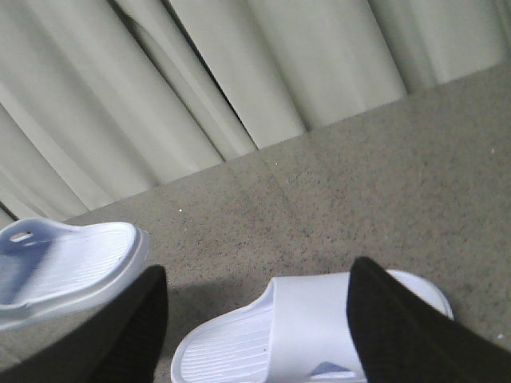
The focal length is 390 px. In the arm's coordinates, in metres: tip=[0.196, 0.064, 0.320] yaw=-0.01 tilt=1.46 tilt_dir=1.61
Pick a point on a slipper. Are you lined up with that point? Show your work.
Slipper: at (61, 269)
Where the gripper would land, going straight down: below the picture
Error right in the picture: about -0.226 m
Error up in the picture: about 0.195 m
Picture right, in the arm's axes = (cos(yaw), sin(yaw)) = (cos(-0.01), sin(-0.01)) = (1.000, -0.010)
Picture up, in the arm's axes = (-sin(yaw), cos(yaw)) = (0.010, 1.000)
Move = error right * picture right + error up * picture up = -0.226 * (1.000, -0.010) + 0.195 * (0.010, 1.000) = (-0.224, 0.197) m
Target = tip + move = (0.196, 0.064) + (-0.224, 0.197) = (-0.028, 0.261) m
Distance to move = sqrt((-0.224)^2 + 0.197^2) = 0.298 m
Lined up (within 0.02 m)? 0.298 >= 0.02, so no
